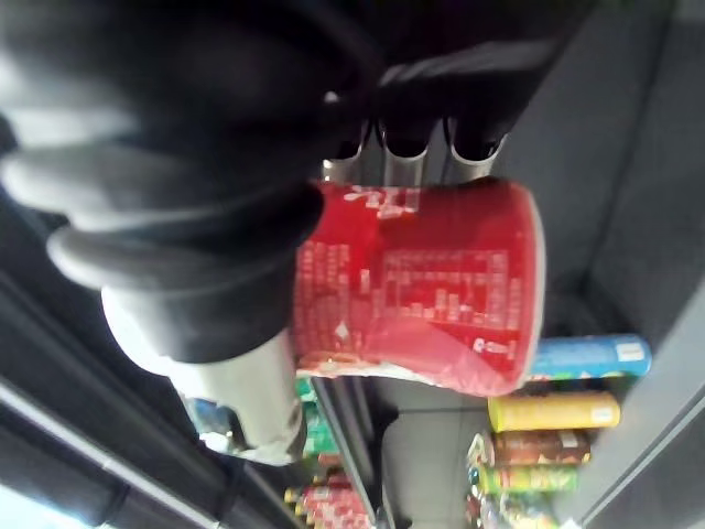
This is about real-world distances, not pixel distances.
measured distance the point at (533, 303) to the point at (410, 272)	0.030 m
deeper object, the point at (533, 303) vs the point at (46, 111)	the point at (533, 303)
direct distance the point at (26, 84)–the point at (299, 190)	0.038 m
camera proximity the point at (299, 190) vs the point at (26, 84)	the point at (26, 84)
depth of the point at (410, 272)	0.087 m
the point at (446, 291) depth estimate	0.085 m
